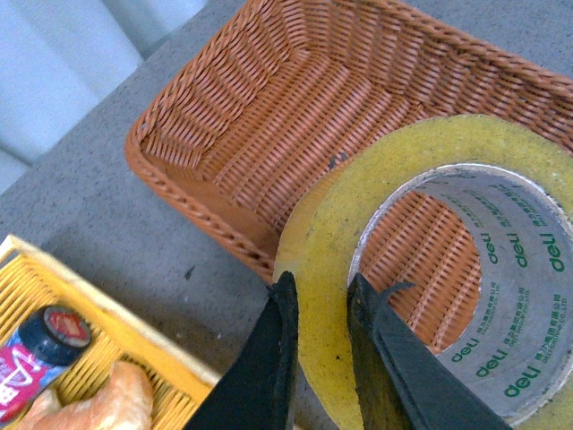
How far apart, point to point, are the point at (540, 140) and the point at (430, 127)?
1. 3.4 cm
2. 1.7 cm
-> 1
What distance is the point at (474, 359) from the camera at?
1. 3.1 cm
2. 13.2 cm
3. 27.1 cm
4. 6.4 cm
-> 2
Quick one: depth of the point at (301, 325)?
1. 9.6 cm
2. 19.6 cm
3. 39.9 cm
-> 1
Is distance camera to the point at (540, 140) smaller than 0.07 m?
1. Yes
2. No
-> 2
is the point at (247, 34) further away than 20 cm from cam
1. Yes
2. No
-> 1
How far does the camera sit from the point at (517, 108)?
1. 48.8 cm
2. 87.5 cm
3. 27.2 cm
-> 3
